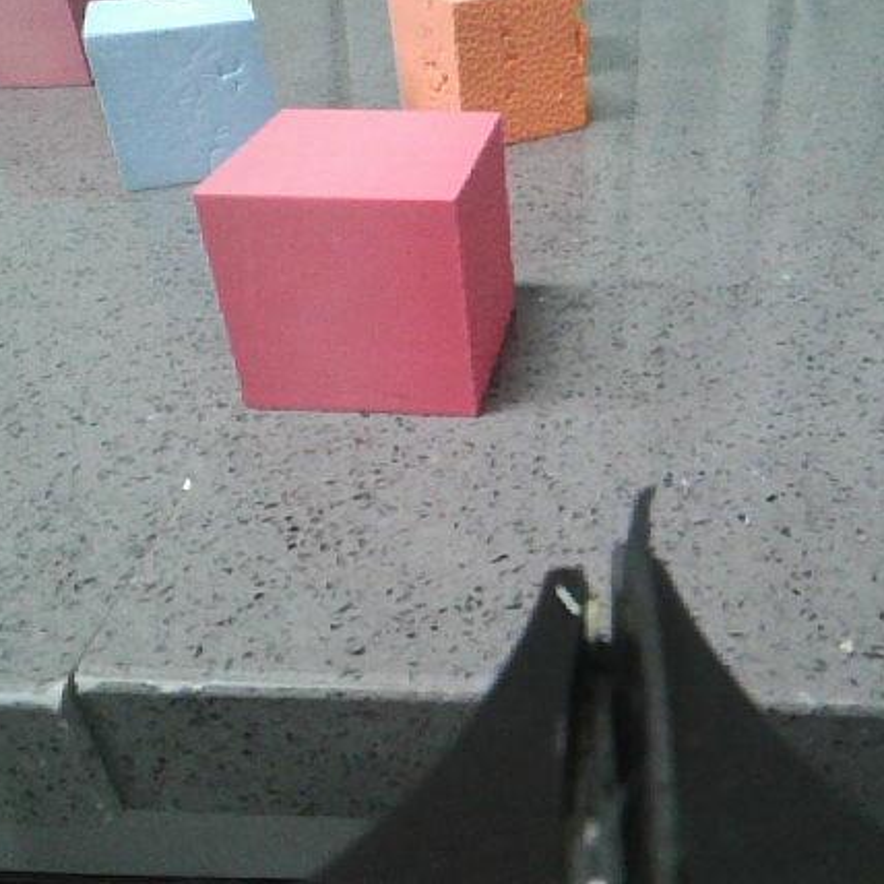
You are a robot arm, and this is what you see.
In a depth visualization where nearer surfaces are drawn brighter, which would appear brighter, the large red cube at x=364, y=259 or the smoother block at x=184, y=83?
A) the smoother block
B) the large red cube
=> B
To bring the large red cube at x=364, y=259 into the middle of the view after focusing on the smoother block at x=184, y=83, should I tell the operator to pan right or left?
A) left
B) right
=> B
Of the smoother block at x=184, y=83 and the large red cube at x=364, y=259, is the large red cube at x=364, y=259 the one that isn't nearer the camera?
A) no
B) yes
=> A
